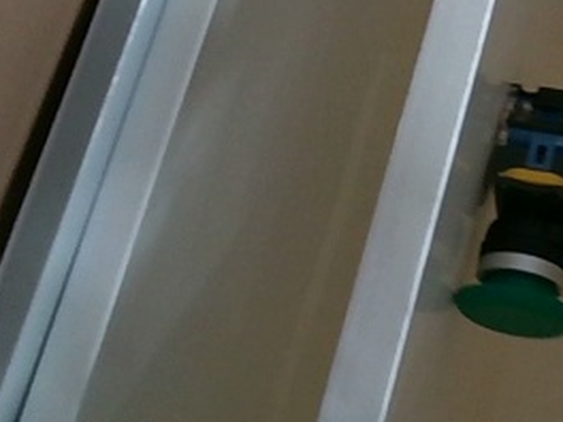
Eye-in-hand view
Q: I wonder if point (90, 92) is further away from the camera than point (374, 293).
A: yes
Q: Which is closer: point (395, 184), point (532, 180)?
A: point (395, 184)
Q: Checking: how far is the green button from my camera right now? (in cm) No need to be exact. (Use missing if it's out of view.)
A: 25
